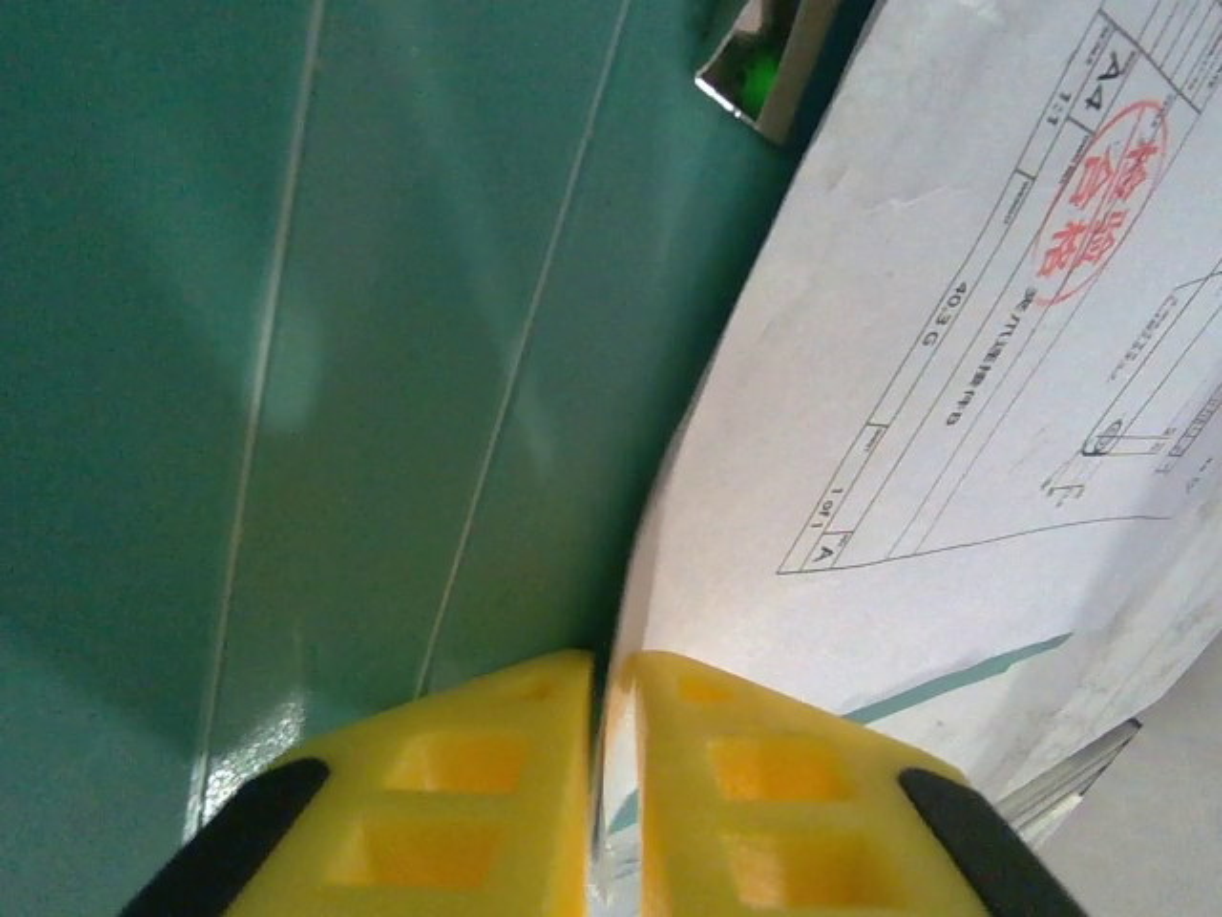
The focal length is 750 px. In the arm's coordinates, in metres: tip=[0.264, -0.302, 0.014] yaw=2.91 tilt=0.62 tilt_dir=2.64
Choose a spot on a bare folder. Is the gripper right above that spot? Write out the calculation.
Bare folder: pixel (285, 383)
Going straight down, the gripper lands at: (615, 688)
Offset right in the picture ≈ -0.026 m
Offset up in the picture ≈ 0.054 m
Picture right, in the arm's axes = (cos(yaw), sin(yaw)) = (cos(2.91), sin(2.91)) = (-0.973, 0.230)
Picture up, in the arm's axes = (-sin(yaw), cos(yaw)) = (-0.230, -0.973)
Move = offset right × picture right + offset up × picture up = -0.026 × (-0.973, 0.230) + 0.054 × (-0.230, -0.973) = (0.013, -0.059) m
Target = tip + move = (0.264, -0.302) + (0.013, -0.059) = (0.277, -0.361) m
Length of the move = √(0.013² + (-0.059)²) = 0.060 m
Lined up (within 0.02 m)? 0.060 ≥ 0.02, so no
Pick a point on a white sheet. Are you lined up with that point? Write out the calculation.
White sheet: pixel (953, 419)
Going straight down, the gripper lands at: (615, 688)
Offset right in the picture ≈ 0.061 m
Offset up in the picture ≈ 0.017 m
Picture right, in the arm's axes = (cos(yaw), sin(yaw)) = (cos(2.91), sin(2.91)) = (-0.973, 0.230)
Picture up, in the arm's axes = (-sin(yaw), cos(yaw)) = (-0.230, -0.973)
Move = offset right × picture right + offset up × picture up = 0.061 × (-0.973, 0.230) + 0.017 × (-0.230, -0.973) = (-0.063, -0.003) m
Target = tip + move = (0.264, -0.302) + (-0.063, -0.003) = (0.201, -0.305) m
Length of the move = √((-0.063)² + (-0.003)²) = 0.063 m
Lined up (within 0.02 m)? 0.063 ≥ 0.02, so no
